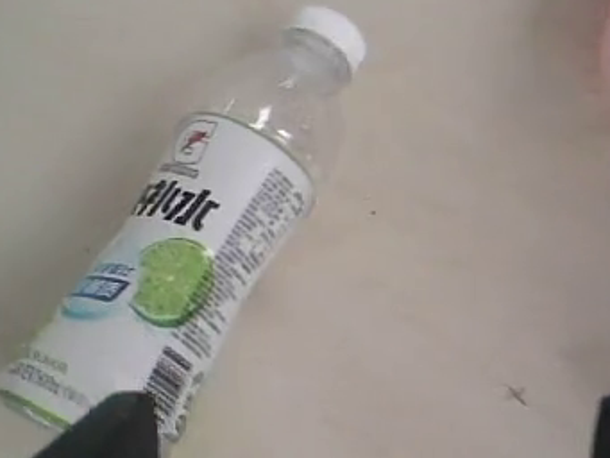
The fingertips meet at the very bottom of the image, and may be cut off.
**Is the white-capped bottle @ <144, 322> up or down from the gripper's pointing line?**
Move down.

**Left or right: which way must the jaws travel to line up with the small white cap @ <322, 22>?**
The answer is left.

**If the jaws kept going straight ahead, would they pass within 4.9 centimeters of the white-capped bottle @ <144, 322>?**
No

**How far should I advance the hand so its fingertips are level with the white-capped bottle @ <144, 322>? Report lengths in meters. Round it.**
0.19 meters.

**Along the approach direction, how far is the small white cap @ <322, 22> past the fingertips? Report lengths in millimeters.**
307 millimeters forward.

